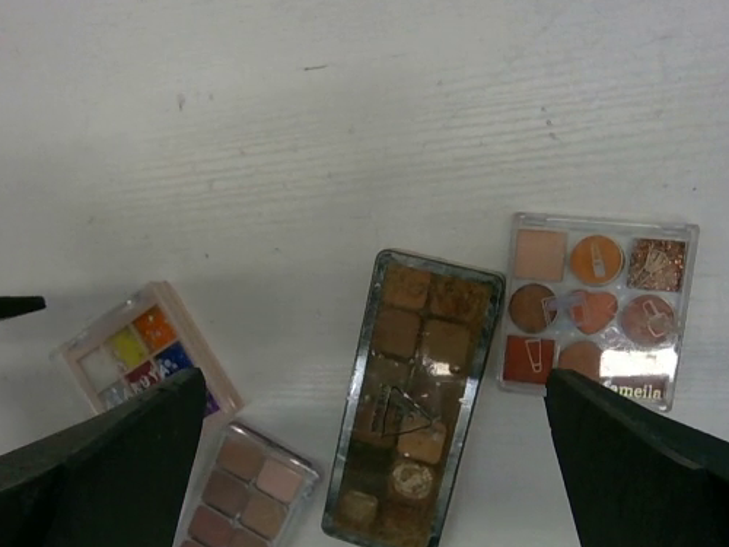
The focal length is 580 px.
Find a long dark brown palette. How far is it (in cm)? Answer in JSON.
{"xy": [414, 404], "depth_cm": 23.7}
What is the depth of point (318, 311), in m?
0.25
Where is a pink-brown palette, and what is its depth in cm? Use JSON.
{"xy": [234, 530], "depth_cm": 26.9}
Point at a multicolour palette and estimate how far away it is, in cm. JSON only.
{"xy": [140, 355], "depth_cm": 26.9}
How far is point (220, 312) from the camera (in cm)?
25.8
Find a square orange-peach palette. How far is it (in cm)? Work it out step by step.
Pixel: (598, 311)
Opposite edges: (507, 301), (684, 318)
Span in pixels = √((684 - 507)² + (318 - 301)²) = 178 px
Actual span ≈ 6.4 cm
Depth = focal length · actual span / span in pixels = 580 · 6.4 / 178 = 20.9 cm
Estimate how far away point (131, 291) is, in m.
0.27
